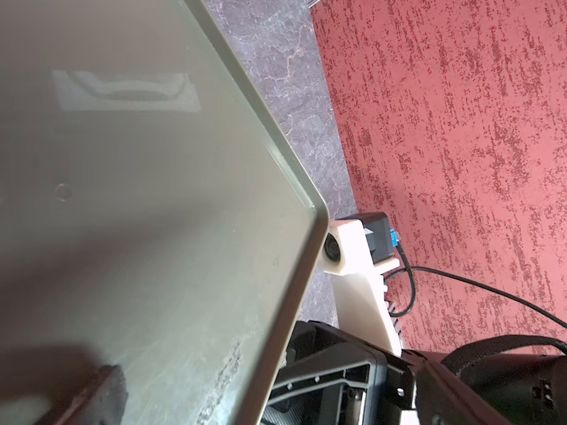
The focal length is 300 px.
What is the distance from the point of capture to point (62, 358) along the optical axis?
0.280ft

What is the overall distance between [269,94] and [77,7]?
17.38 inches

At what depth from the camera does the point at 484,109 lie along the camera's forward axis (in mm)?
595

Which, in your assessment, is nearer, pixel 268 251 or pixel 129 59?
pixel 129 59

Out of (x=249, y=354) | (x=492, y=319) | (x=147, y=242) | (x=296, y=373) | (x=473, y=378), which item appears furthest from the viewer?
(x=492, y=319)

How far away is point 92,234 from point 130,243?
0.01 meters

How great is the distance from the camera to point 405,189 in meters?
0.71

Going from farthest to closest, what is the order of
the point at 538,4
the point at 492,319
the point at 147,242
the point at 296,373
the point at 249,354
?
the point at 492,319 > the point at 538,4 > the point at 296,373 > the point at 249,354 > the point at 147,242

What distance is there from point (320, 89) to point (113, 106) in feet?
2.01

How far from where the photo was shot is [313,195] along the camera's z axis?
0.19m

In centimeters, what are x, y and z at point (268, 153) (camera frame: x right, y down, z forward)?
(-0.9, -3.1, 16.7)

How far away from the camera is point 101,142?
0.332 ft

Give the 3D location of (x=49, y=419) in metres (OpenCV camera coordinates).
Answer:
(-0.053, 0.044, 0.068)

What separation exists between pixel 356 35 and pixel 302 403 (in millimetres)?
714

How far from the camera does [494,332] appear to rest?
2.243 feet

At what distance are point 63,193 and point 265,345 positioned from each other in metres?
0.10

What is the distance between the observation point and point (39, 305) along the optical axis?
0.08 metres

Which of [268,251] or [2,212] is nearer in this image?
[2,212]

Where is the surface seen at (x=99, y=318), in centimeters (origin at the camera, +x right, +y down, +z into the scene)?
(-5.8, 3.1, 9.5)

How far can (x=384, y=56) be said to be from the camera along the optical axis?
66.8cm

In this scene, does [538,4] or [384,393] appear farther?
[538,4]

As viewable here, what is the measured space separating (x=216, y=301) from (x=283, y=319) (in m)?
0.04

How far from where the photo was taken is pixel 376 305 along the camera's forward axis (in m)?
0.20
